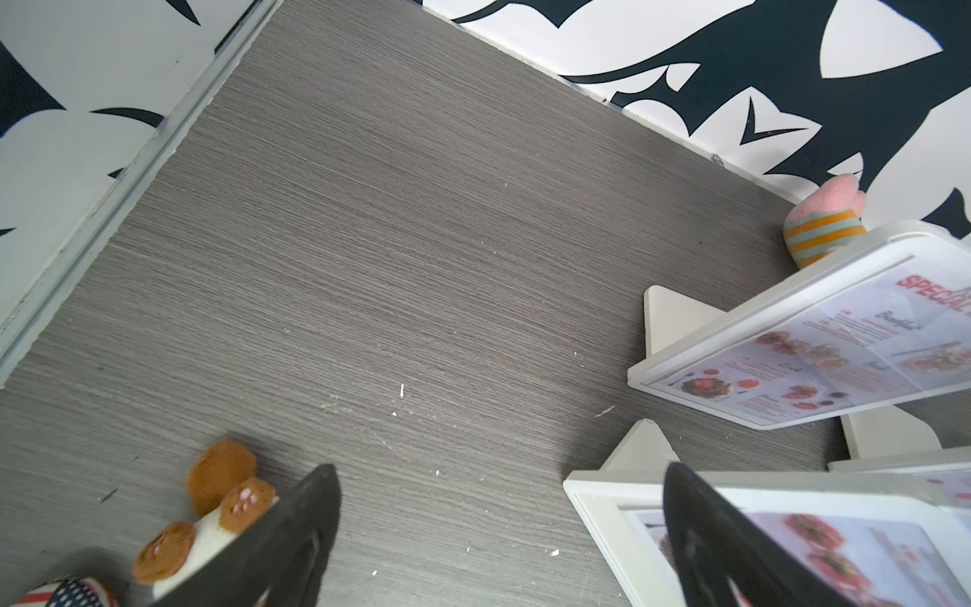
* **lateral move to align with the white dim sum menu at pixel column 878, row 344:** 24.7 centimeters right
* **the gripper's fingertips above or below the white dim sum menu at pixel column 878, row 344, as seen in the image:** below
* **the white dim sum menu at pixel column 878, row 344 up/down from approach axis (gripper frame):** 3.9 centimeters down
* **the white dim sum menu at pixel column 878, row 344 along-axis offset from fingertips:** 11.7 centimeters
